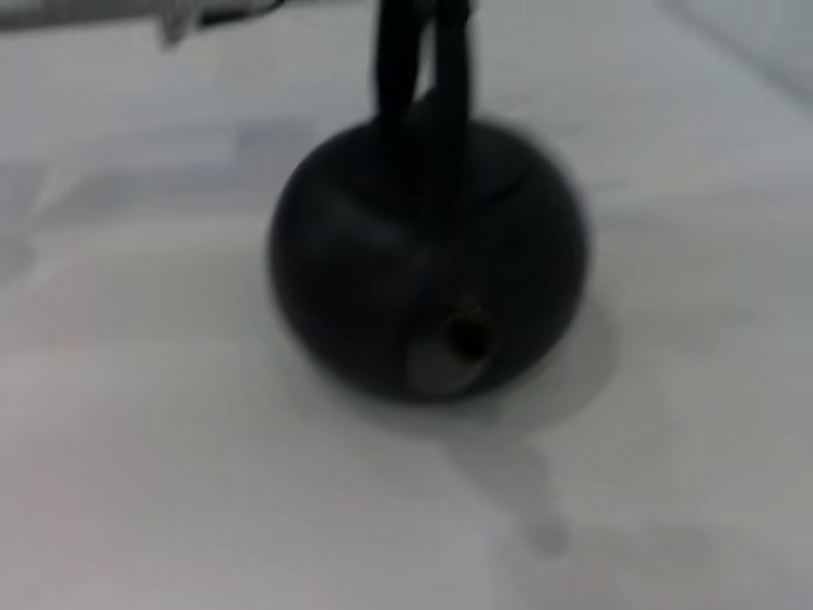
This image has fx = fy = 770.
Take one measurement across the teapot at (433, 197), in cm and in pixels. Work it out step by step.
Actual span: about 11.6 cm
Edges: (272, 283), (533, 145)
Span in pixels = sqrt((533 - 272)^2 + (283 - 145)^2) = 295 px
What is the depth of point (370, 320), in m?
0.272
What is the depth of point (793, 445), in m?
0.297
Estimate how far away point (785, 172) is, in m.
0.451
